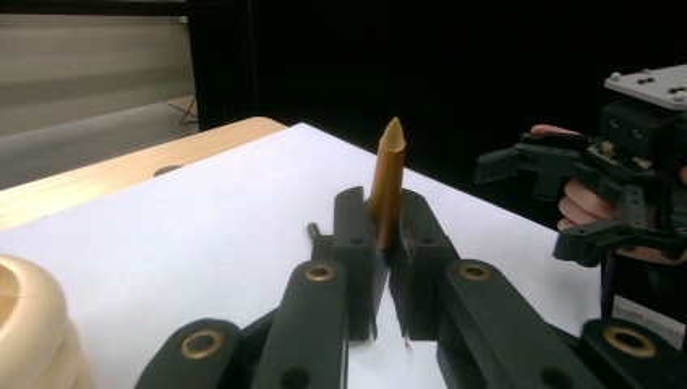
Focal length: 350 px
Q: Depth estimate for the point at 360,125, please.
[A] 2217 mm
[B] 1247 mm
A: B
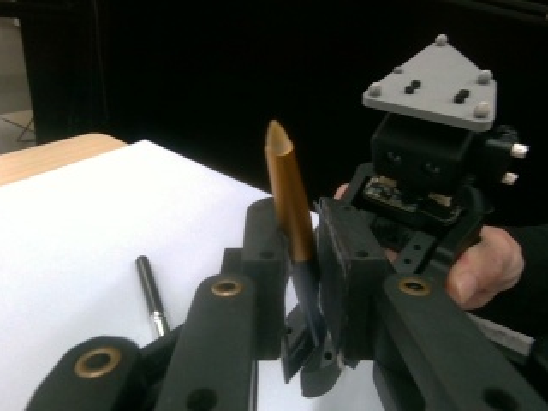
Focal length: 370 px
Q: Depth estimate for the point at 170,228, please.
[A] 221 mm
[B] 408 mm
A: B
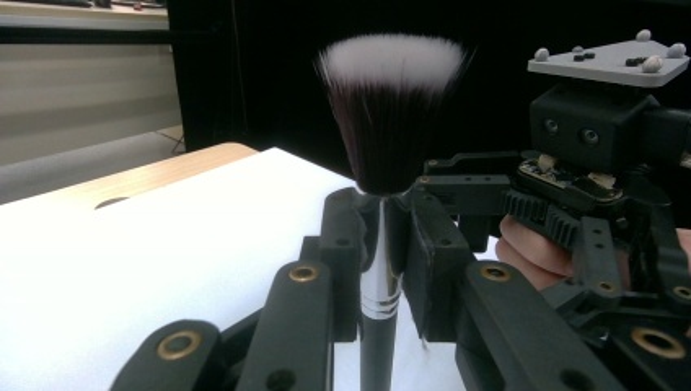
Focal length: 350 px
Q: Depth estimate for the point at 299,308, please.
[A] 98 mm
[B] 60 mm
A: B
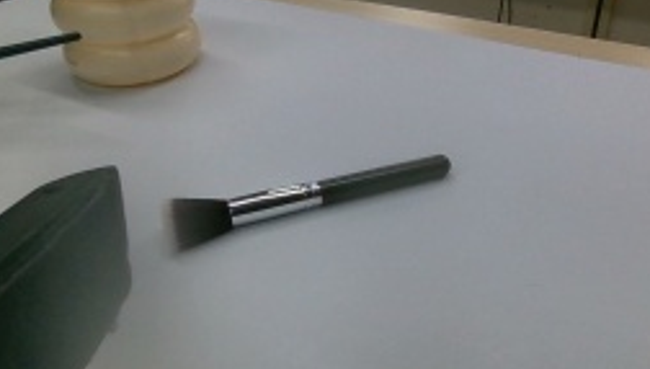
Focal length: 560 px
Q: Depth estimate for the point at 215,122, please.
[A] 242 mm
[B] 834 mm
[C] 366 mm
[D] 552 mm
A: C
